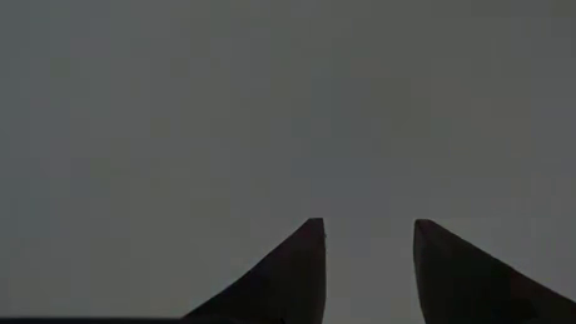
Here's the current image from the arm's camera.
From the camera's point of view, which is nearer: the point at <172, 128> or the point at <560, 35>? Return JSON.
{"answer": "point at <560, 35>"}
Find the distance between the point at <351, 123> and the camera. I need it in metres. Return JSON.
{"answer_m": 0.174}
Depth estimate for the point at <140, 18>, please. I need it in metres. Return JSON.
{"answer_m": 0.180}
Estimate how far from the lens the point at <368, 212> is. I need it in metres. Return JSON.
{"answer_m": 0.182}
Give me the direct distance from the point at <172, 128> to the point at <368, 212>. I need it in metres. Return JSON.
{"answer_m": 0.097}
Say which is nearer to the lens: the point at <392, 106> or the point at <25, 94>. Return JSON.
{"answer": "point at <392, 106>"}
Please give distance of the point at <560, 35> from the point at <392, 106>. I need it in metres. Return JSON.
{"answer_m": 0.071}
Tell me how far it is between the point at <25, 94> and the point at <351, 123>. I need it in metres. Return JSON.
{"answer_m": 0.150}
